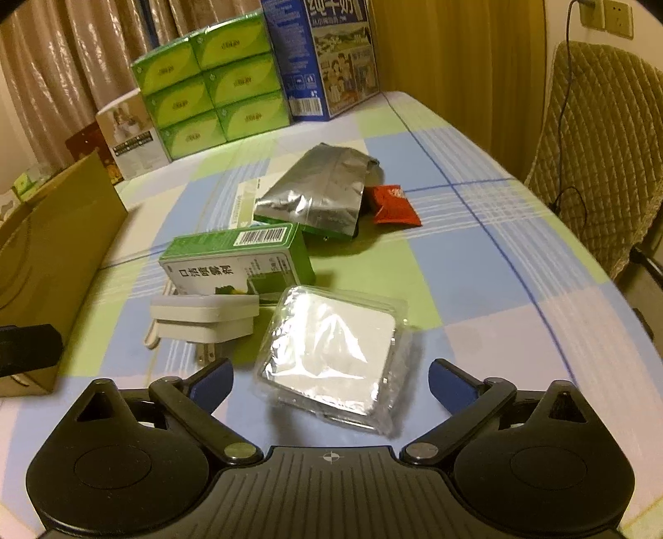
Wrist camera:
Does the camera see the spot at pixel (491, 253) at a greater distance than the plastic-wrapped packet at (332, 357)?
Yep.
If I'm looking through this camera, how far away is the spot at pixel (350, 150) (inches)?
11.8 inches.
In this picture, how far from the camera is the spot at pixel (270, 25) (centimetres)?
40.0 centimetres.
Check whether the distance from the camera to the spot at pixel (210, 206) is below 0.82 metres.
Yep.
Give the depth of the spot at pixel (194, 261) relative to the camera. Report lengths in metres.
0.217 metres.
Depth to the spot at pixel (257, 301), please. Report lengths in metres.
0.210 metres.
